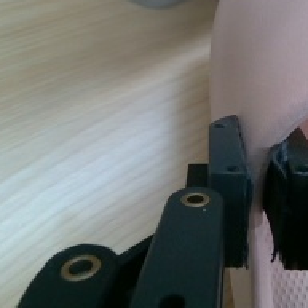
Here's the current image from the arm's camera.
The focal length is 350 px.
- How far is the spot at <106, 42> from me, looking through this camera? Report lengths in mm. Spell it out.
- Two hundred three millimetres
- Does the spot at <79, 13> fall at a range of less than 300 millimetres from the camera? True or false?
- True
- Please tell me the depth of the spot at <217, 254> as seen from the camera. Report lengths in mm. Spell it out.
- Sixty millimetres
- depth of the spot at <77, 91>
Report lengths in mm. Spell it out.
- One hundred ninety-one millimetres
- From where the camera stands, is the spot at <195, 93> or the spot at <272, 110> closer?
- The spot at <272, 110>
